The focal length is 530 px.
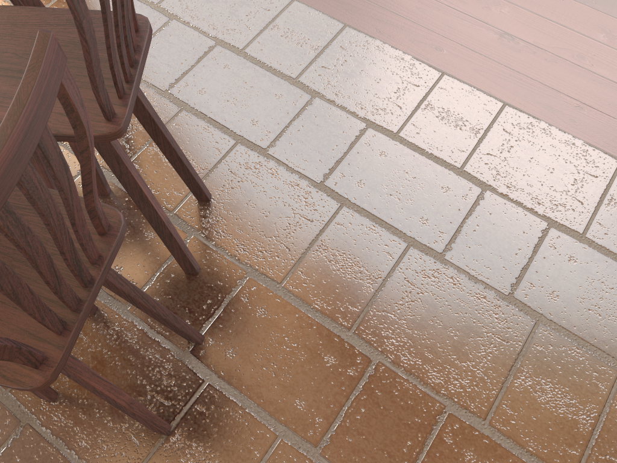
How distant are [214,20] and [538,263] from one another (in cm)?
179

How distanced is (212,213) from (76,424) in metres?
0.86

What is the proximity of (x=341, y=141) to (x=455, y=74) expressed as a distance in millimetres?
632

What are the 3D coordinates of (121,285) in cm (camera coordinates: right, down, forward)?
(-45, 13, 129)

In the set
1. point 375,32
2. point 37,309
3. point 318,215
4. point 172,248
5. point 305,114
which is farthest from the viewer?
point 375,32

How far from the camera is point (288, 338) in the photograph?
1842 millimetres

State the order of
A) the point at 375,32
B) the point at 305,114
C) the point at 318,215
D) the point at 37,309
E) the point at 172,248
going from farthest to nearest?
the point at 375,32, the point at 305,114, the point at 318,215, the point at 172,248, the point at 37,309

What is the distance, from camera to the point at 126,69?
3.97 ft

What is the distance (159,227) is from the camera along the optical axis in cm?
168

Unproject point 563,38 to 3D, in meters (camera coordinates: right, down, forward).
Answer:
(1.18, -0.90, 2.48)

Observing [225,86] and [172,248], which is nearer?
[172,248]

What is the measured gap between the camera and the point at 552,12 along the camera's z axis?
2554mm

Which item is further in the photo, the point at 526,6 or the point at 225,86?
the point at 526,6

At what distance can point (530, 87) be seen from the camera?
2.35 meters

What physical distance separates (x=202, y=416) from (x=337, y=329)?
53 cm

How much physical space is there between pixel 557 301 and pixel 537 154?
64 cm

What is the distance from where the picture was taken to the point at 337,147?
220 centimetres

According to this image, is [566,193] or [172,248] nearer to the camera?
[172,248]

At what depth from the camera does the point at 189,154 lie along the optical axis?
7.16ft

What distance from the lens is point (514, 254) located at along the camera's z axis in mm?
1986

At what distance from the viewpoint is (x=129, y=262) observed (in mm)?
1967

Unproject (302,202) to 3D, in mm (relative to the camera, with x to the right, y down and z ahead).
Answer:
(-22, -114, 2083)

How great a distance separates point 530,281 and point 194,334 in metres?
1.20
